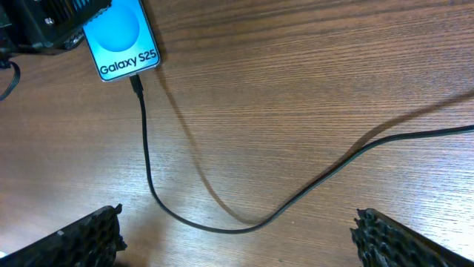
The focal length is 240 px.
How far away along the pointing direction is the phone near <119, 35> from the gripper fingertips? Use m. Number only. 0.208
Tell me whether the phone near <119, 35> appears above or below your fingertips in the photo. Above
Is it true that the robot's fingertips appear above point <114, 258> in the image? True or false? True
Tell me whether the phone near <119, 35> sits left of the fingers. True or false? True
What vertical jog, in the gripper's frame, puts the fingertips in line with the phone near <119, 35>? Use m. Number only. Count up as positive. 0.059
